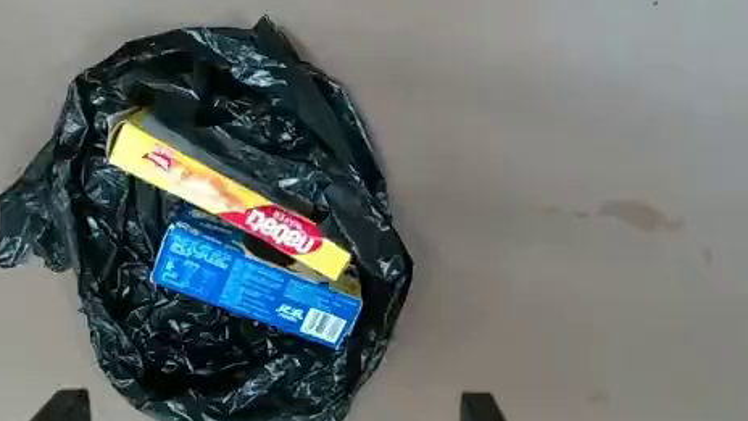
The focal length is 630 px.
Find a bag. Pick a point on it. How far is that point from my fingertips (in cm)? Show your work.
Where the fingertips would meet: pixel (279, 402), depth ≈ 15.6 cm
Bag: pixel (253, 392), depth ≈ 57.1 cm
Ahead = object depth - fingertip depth = 57.1 - 15.6 = 41.5 cm
Right of the fingertips ≈ -4.5 cm
Down from the fingertips ≈ 12.6 cm
Straight-line distance = √(ahead² + right² + down²) = √(41.5² + (-4.5)² + 12.6²) = 43.6 cm
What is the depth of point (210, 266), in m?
0.53
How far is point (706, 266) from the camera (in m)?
0.61
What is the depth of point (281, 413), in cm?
56.6
